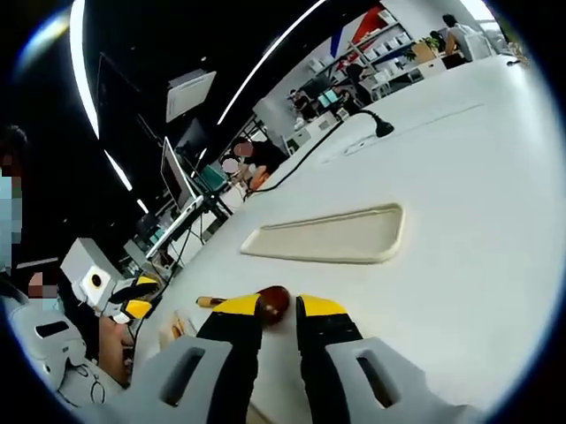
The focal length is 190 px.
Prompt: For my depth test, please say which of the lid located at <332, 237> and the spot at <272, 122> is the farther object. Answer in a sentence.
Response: Between the lid located at <332, 237> and the spot at <272, 122>, the object deeper in the scene is the spot at <272, 122>.

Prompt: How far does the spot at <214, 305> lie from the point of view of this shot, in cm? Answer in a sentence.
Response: The spot at <214, 305> lies at roughly 19.7cm from the camera.

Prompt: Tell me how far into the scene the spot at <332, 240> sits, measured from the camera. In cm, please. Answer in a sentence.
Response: The spot at <332, 240> lies at roughly 16.3cm from the camera.

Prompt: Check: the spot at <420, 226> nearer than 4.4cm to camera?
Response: No

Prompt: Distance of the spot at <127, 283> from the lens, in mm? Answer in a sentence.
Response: Along the camera's viewing axis, the spot at <127, 283> is 242mm out.

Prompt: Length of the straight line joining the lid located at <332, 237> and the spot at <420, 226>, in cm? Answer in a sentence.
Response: The direct distance between the lid located at <332, 237> and the spot at <420, 226> works out to 8.3cm.

